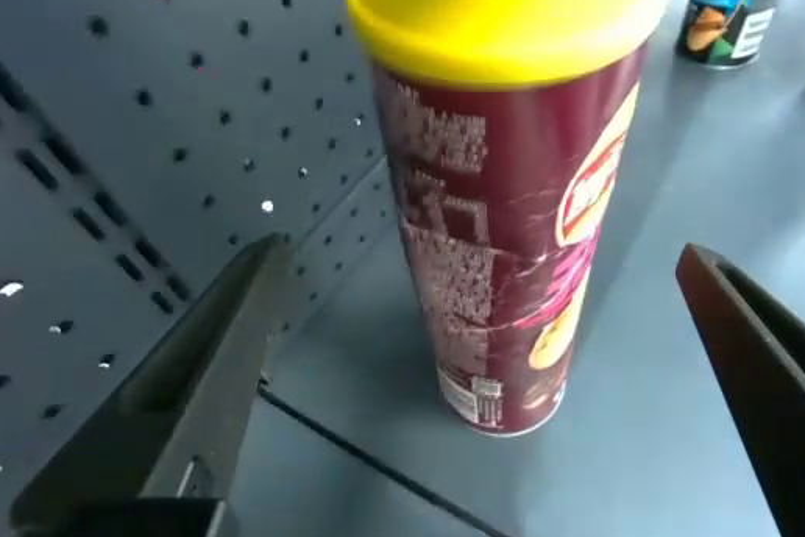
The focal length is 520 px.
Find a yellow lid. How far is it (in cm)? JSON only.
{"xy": [490, 39], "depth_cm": 10.0}
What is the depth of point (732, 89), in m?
0.417
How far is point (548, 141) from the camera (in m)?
0.117
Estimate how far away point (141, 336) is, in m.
0.214
